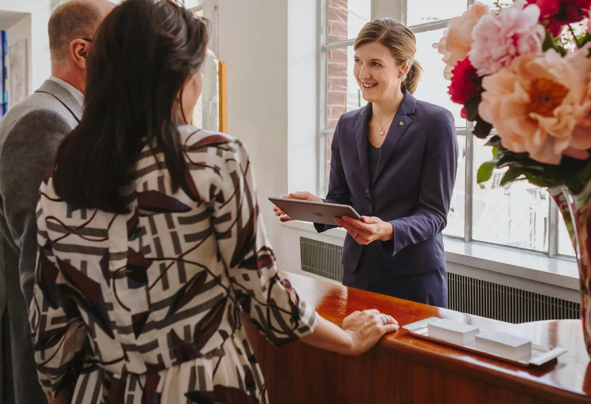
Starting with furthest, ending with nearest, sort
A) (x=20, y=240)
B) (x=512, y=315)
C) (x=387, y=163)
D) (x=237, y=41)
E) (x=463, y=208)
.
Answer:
(x=237, y=41) → (x=463, y=208) → (x=512, y=315) → (x=387, y=163) → (x=20, y=240)

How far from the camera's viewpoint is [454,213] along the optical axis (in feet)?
11.4

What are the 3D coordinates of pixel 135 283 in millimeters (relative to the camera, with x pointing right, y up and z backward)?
(-289, -146, -1013)

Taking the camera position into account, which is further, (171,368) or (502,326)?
(502,326)

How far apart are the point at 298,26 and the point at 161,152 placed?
3605mm

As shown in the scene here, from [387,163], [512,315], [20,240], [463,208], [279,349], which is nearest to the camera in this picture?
[20,240]

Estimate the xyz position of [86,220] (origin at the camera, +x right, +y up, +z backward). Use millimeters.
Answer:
(-389, -35, -1045)

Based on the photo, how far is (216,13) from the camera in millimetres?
5387

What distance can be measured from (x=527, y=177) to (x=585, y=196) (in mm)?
107

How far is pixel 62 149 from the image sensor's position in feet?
3.51

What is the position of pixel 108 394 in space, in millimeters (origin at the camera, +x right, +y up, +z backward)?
(-369, -380, -1105)

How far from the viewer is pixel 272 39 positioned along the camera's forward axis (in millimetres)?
4426

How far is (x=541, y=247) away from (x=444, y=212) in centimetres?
116

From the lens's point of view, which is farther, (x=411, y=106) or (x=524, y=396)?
(x=411, y=106)

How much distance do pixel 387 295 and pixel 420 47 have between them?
2.07 metres

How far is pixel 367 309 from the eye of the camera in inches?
62.4

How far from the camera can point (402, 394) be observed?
1.36 m

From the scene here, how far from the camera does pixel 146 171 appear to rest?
99 cm

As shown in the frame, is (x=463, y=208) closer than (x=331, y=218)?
No

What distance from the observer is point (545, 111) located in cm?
90

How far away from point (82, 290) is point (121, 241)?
148 millimetres

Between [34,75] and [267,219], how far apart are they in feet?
16.6

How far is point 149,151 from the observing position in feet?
3.27
